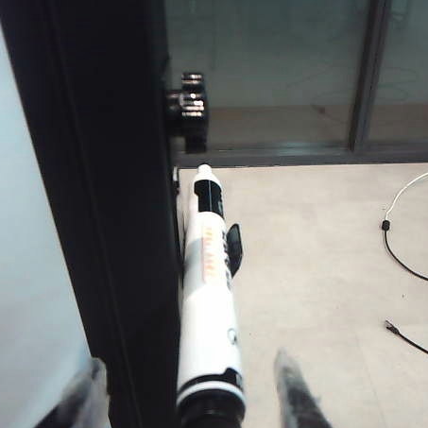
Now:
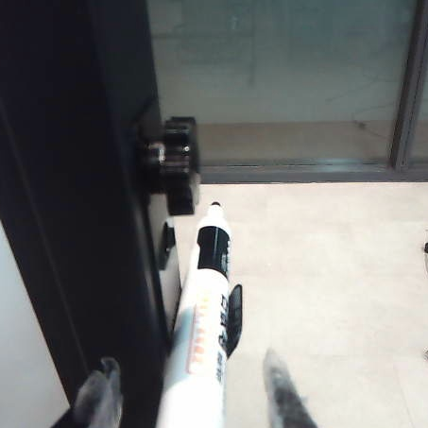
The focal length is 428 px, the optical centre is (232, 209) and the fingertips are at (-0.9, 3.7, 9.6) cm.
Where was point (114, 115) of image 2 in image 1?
[152, 64]
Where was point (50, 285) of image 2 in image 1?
[84, 219]
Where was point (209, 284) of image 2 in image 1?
[210, 222]
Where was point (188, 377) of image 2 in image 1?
[205, 285]
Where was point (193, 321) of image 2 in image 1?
[201, 249]
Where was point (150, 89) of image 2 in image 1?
[166, 48]
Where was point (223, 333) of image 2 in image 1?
[227, 258]
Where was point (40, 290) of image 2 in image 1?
[70, 232]
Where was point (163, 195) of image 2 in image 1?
[182, 137]
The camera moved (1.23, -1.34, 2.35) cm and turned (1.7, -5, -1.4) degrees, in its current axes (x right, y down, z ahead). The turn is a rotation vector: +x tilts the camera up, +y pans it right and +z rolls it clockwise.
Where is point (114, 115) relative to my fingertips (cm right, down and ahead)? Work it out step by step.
Same point in image 1: (152, 64)
Lens distortion: small
With the camera's turn undone = (152, 64) rotated by (-1.7, 5, 1.4) degrees = (194, 78)
Shift in x = 194 − 114 = 80 px
Pixels from centre = 194 − 232 = -38 px
Depth = (focal length × move right − pixels from centre × move ahead) ÷ shift = (428 × 1.23 − (-38) × 2.35) ÷ 80 = (526.44 − (-89.3)) ÷ 80 = 615.74 ÷ 80 = 7.7 cm
Right of the camera = (x − centre x) × depth ÷ focal length = (114 − 232) × 7.7 ÷ 428 = -2.1 cm
Down from the camera = (y − centre y) × depth ÷ focal length = (115 − 209) × 7.7 ÷ 428 = -1.7 cm
Offset = (right, down, depth) − fingertips = (-2.1, -1.7, 7.7) − (-0.9, 3.7, 9.6) = (-1.2, -5.4, -1.9) cm
Is that point where the fingertips would close? no
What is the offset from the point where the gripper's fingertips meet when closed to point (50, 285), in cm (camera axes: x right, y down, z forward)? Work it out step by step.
Same point in image 1: (84, 219)
Lens distortion: small
With the camera's turn undone = (84, 219) rotated by (-1.7, 5, 1.4) degrees = (124, 228)
Shift in x = 124 − 50 = 74 px
Pixels from centre = 124 − 232 = -108 px
Depth = (focal length × move right − pixels from centre × move ahead) ÷ shift = (428 × 1.23 − (-108) × 2.35) ÷ 74 = (526.44 − (-253.8)) ÷ 74 = 780.24 ÷ 74 = 10.5 cm
Right of the camera = (x − centre x) × depth ÷ focal length = (50 − 232) × 10.5 ÷ 428 = -4.5 cm
Down from the camera = (y − centre y) × depth ÷ focal length = (285 − 209) × 10.5 ÷ 428 = 1.9 cm
Offset = (right, down, depth) − fingertips = (-4.5, 1.9, 10.5) − (-0.9, 3.7, 9.6) = (-3.6, -1.8, 0.9) cm
Is that point where the fingertips would close? no
